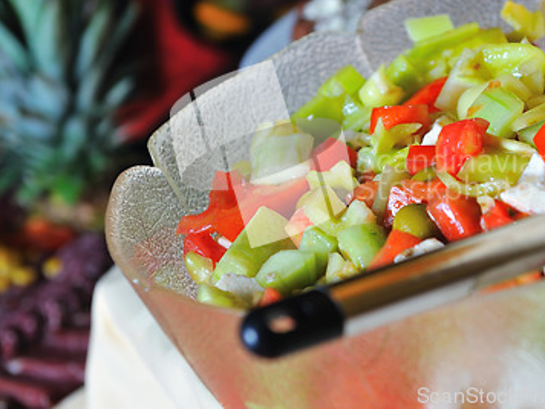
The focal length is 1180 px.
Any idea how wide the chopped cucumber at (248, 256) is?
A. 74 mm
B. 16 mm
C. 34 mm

B

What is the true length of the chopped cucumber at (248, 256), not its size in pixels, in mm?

30 mm

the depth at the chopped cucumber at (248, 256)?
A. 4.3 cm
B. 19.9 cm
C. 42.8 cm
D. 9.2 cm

C

